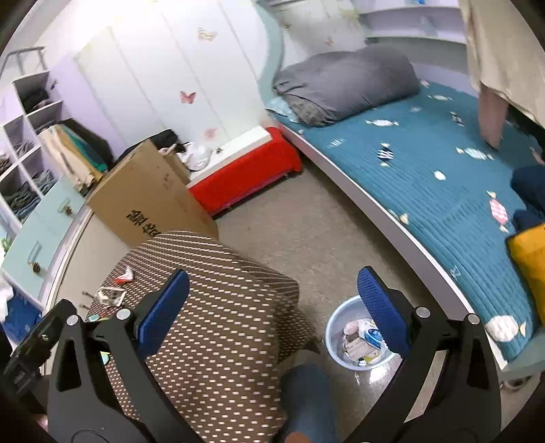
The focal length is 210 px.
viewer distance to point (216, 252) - 0.3 m
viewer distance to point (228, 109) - 1.5 m
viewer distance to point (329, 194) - 1.3 m
